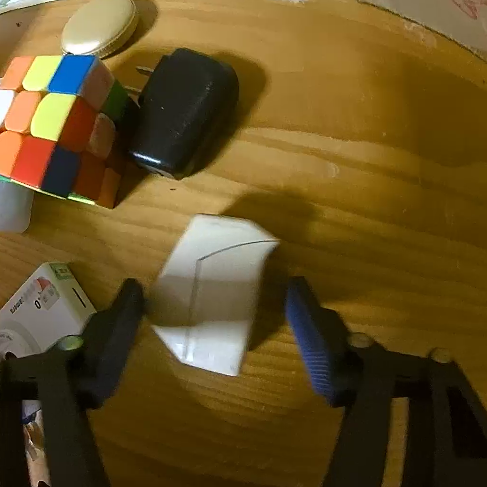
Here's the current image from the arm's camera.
Query: Before the grasp: does the small white box fit within a 20 millimeters grip aperture?
Result: no
Query: Depth estimate for the small white box, please. Give it in mm. Number only.
Result: 103
Query: From the small white box at pixel (216,294), how far is the black plug adapter at pixel (185,113), in mm? Number only.
Result: 73
Query: which one closer to camera, the round cream case or the black plug adapter?
Result: black plug adapter
